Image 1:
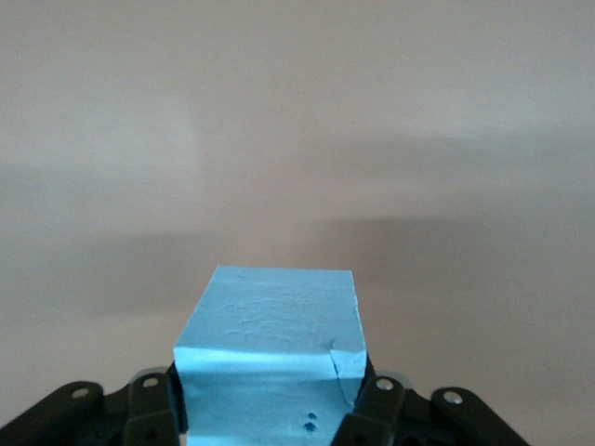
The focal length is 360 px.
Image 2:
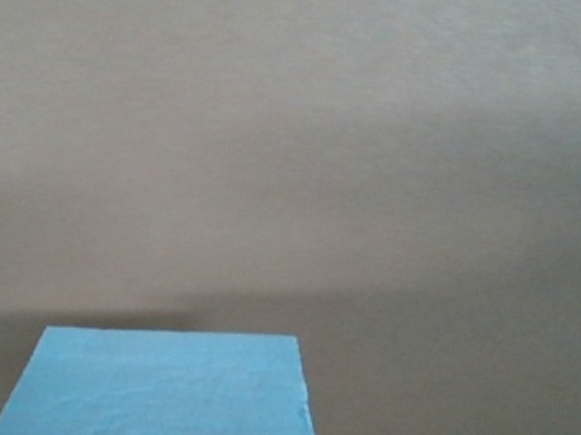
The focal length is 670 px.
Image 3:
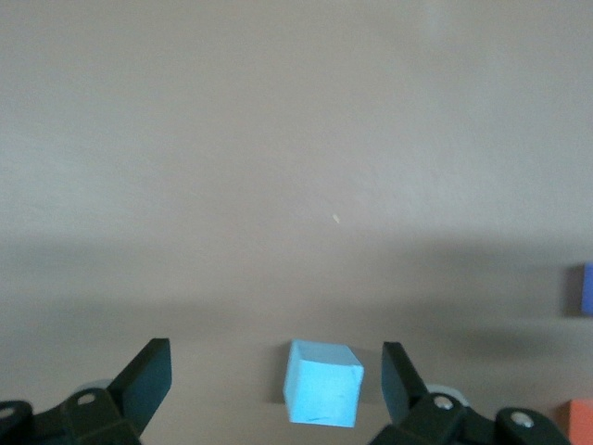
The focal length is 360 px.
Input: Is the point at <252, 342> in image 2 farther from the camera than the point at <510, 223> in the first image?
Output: no
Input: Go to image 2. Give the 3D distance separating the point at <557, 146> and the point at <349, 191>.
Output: 7 cm
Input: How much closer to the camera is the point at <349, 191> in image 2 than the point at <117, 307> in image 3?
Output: 15 cm
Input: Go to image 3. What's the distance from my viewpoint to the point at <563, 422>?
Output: 41 cm
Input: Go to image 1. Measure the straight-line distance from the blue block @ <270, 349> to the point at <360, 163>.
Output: 23 cm
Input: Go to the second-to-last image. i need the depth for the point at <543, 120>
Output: 22 cm
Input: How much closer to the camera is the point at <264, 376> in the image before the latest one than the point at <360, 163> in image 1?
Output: 17 cm
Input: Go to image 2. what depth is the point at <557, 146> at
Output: 22 cm
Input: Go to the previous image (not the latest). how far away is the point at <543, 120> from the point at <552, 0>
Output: 4 cm
